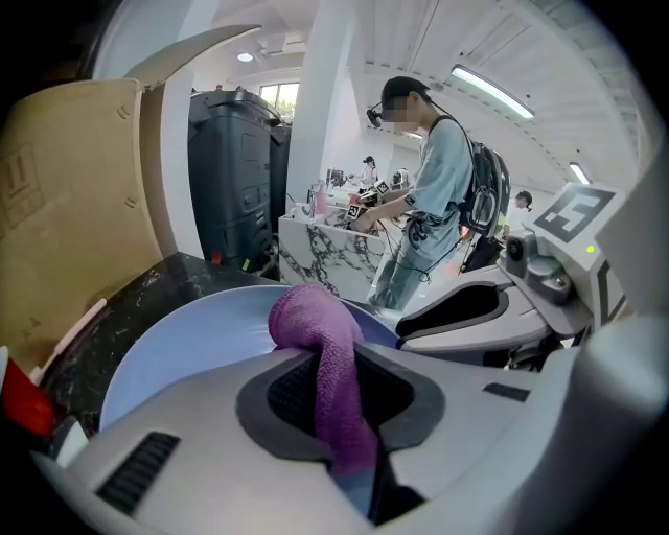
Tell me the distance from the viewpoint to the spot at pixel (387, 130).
About 3381 millimetres.
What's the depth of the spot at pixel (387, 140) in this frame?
About 3541 millimetres.
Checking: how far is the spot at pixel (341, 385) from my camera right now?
About 84 millimetres.
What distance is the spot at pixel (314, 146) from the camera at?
About 862 millimetres.
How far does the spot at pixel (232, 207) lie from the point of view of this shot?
About 623 millimetres.
